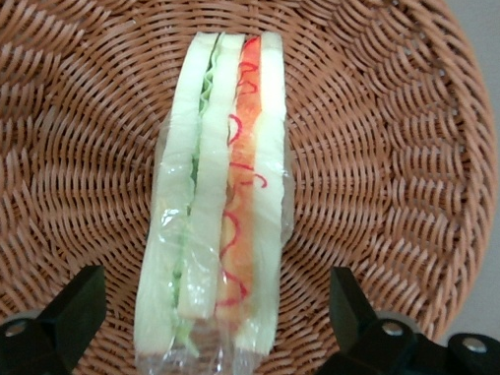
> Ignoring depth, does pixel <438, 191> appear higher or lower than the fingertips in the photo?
higher
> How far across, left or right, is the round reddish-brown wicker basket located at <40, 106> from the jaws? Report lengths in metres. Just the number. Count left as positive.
0.11
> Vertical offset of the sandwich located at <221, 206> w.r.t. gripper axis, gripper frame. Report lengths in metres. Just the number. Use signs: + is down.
-0.04
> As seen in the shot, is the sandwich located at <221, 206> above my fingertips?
yes
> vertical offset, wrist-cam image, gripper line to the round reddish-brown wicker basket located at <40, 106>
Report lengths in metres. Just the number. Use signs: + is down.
-0.07
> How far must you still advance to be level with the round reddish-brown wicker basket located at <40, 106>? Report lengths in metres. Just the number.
0.07
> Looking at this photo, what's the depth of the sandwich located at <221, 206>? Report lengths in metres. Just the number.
0.14
